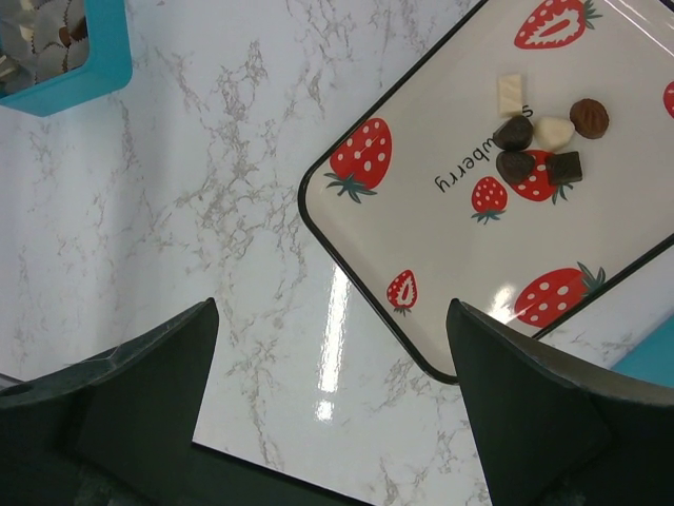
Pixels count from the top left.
The camera's distance to the point at <438, 221> comes out to 0.401 meters.
The camera is separated from the point at <533, 295> by 0.375 meters.
The image puts the point at <45, 242> at a depth of 0.576 meters.
The 3D distance between the point at <444, 375> and the point at <388, 232> comes to 0.149 meters.
The z-distance from the camera to the point at <442, 309> is 0.401 meters.
The point at <556, 45> sits 0.366 meters from the camera.
